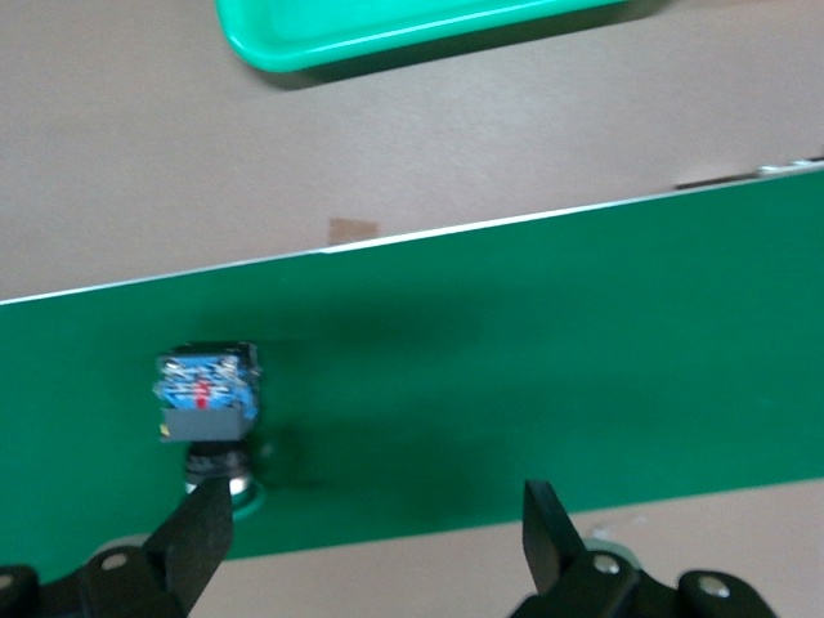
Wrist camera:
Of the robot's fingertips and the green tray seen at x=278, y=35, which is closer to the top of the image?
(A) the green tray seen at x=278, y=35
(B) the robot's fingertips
A

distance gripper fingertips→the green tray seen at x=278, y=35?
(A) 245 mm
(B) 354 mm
A

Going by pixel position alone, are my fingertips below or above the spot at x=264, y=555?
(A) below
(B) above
B

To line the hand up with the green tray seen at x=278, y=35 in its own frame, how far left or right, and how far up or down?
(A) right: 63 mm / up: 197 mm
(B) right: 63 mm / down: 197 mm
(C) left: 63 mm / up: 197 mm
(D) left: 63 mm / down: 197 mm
C

